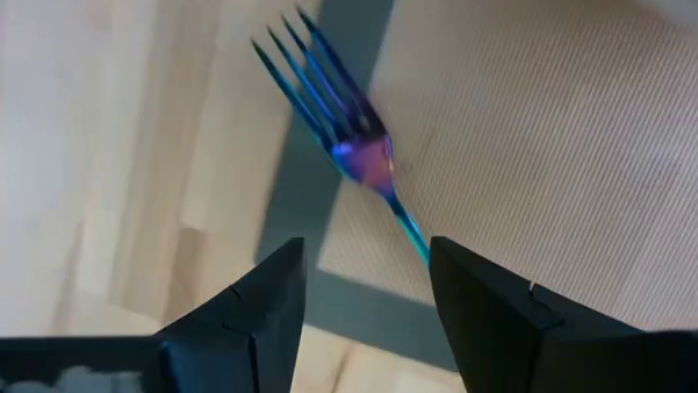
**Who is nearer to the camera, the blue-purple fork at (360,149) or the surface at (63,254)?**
the blue-purple fork at (360,149)

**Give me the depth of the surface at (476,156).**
14 centimetres

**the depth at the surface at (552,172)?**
14 centimetres

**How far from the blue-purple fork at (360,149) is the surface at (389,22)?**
5 centimetres

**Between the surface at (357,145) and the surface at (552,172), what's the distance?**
7 centimetres

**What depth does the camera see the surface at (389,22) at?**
13 centimetres

